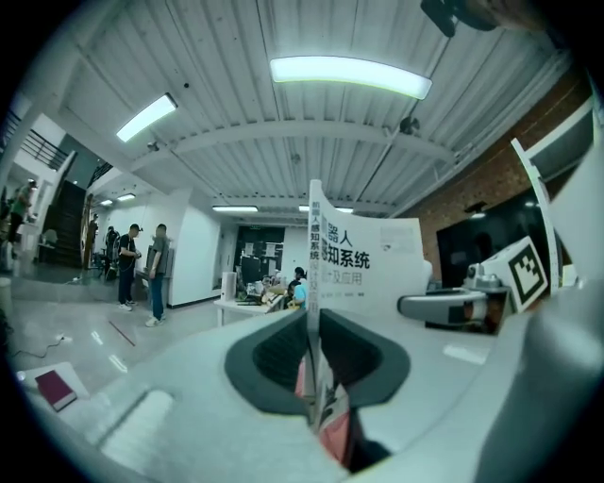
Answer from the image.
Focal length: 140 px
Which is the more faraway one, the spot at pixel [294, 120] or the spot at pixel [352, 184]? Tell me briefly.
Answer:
It's the spot at pixel [352, 184].
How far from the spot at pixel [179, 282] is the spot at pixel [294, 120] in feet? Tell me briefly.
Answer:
Around 11.6 feet.
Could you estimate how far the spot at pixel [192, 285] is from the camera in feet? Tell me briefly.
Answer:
It's 8.7 feet away.
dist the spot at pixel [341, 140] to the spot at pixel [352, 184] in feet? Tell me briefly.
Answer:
~3.6 feet
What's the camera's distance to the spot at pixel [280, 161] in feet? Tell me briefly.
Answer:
Maybe 6.9 feet.
